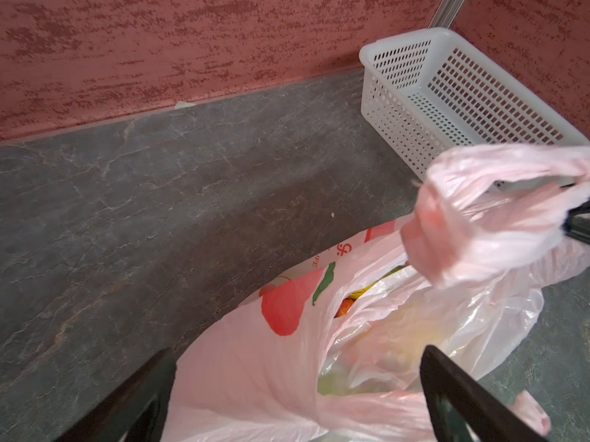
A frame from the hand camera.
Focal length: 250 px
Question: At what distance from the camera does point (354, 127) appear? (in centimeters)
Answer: 48.2 centimeters, roughly.

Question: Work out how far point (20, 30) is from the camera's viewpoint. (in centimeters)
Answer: About 29.3 centimeters from the camera.

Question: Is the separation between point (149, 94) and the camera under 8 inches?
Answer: no

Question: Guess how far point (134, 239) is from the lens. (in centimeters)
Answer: I'd say 32.2 centimeters.

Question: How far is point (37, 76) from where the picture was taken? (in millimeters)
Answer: Roughly 333 millimeters.

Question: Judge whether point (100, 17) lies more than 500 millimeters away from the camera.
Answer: no

